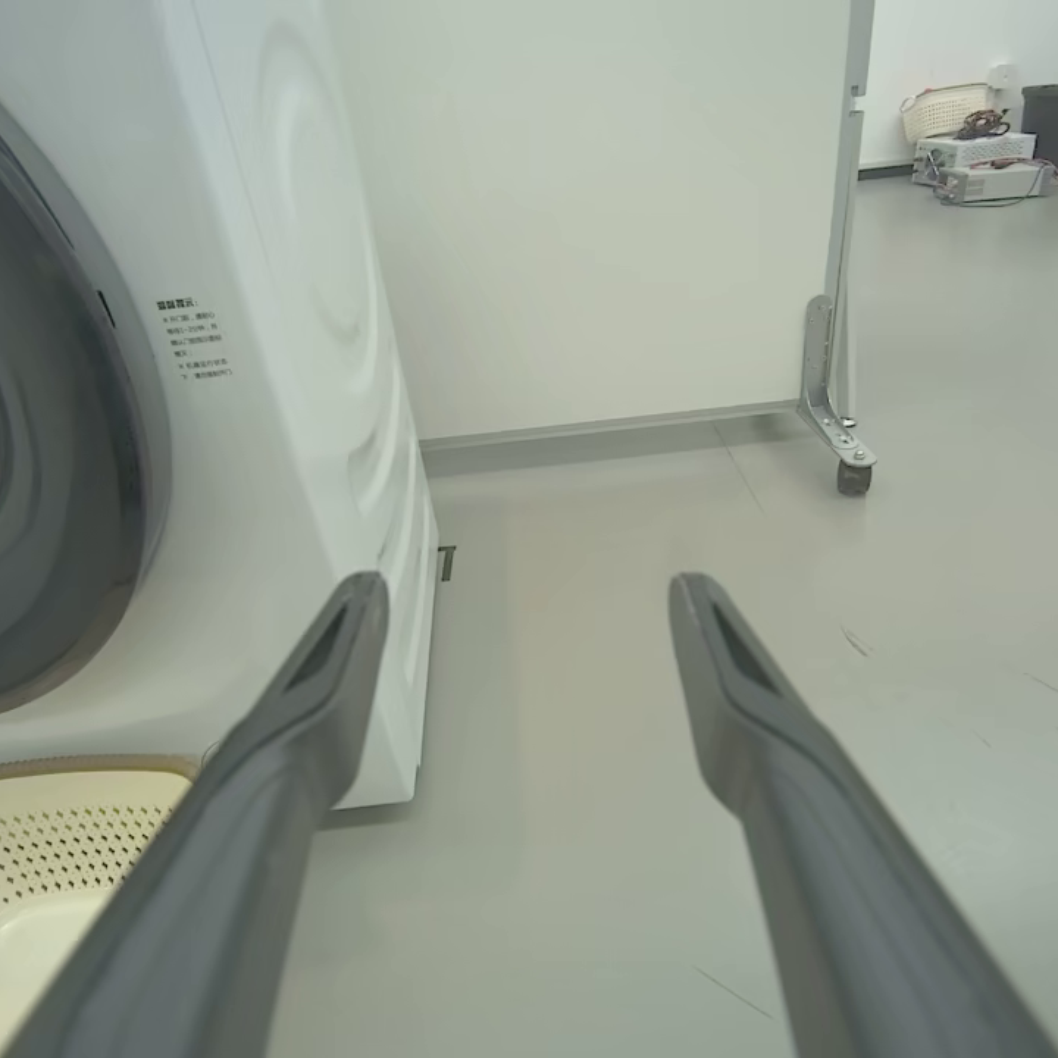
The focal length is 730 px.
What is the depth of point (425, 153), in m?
0.789
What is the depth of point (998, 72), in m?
2.193
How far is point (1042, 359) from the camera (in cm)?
112.8
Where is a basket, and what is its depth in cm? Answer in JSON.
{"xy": [935, 112], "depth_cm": 223.4}
